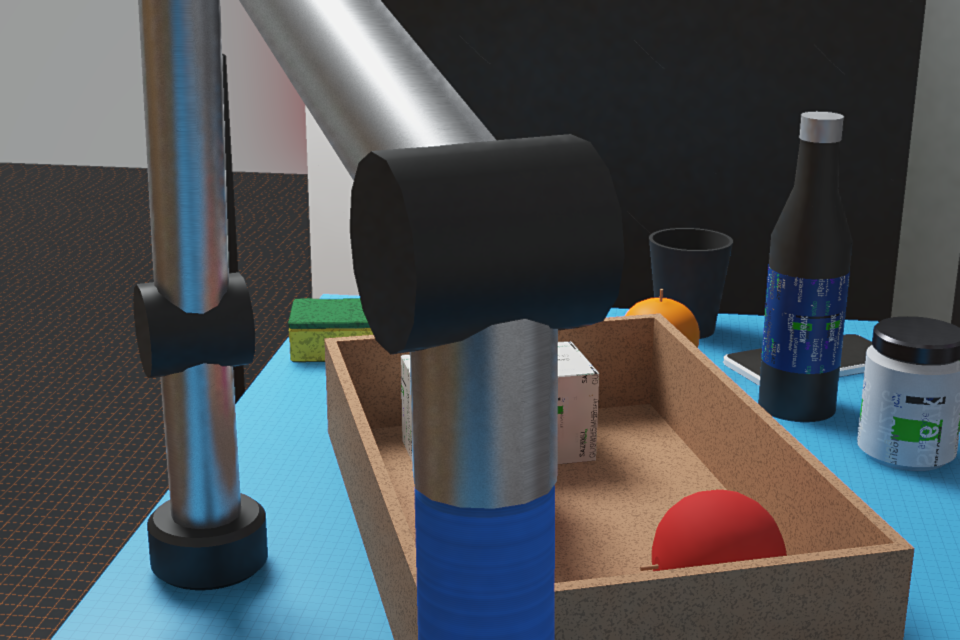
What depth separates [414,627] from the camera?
0.694 meters

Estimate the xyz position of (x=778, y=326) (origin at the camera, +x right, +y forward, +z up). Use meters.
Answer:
(0.226, 1.043, -0.005)

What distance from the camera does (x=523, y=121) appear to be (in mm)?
1482

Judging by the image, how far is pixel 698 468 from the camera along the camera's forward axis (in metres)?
0.972

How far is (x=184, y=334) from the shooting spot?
768 millimetres

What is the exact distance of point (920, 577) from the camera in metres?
0.837

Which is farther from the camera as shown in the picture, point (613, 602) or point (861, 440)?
point (861, 440)

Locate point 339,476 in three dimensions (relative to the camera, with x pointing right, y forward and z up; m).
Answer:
(-0.098, 0.964, -0.109)

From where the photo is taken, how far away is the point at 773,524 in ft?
2.482

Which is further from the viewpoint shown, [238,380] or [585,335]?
[238,380]

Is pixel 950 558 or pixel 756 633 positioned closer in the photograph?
pixel 756 633

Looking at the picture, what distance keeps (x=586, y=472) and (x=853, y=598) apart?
0.907ft

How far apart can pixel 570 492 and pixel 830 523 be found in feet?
0.657

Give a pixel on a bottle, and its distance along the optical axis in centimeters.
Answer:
(807, 283), 102.0 centimeters

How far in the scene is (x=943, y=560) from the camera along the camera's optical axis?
85.7cm

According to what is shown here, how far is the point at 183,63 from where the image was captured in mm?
709

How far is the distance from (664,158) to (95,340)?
2.707 meters

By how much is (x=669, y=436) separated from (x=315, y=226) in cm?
161.3

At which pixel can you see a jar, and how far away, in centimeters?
[911, 394], 95.3 centimeters
